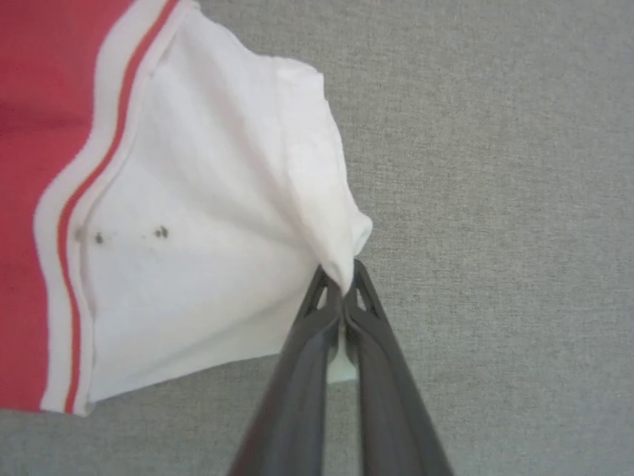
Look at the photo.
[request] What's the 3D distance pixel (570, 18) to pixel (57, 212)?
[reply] approximately 0.257 m
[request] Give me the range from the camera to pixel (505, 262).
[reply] approximately 0.149 m
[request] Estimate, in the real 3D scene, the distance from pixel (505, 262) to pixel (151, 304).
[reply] approximately 0.152 m
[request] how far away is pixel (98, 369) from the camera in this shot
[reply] approximately 0.124 m
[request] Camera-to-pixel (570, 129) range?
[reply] approximately 0.158 m
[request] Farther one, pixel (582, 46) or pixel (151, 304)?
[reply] pixel (582, 46)
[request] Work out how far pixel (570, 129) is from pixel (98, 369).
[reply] approximately 0.239 m
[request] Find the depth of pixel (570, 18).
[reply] approximately 0.163 m
